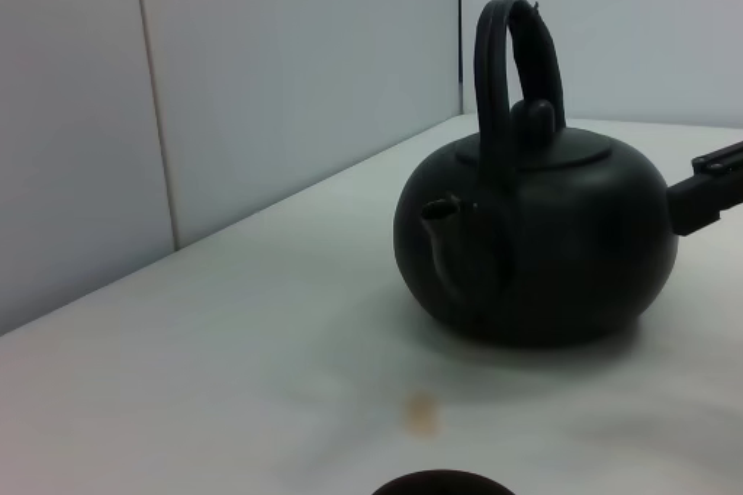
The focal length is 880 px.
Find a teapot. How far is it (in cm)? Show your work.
Position in the image: (542, 237)
Edges: (403, 277), (599, 134)
Span in the image = √((599 - 403)² + (277 - 134)²) = 243 px
True span ≈ 11.2 cm
Depth = focal length × true span / span in the image = 880 × 11.2 / 243 = 40.6 cm
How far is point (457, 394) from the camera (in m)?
0.380
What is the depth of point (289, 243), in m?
0.572
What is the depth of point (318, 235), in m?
0.580
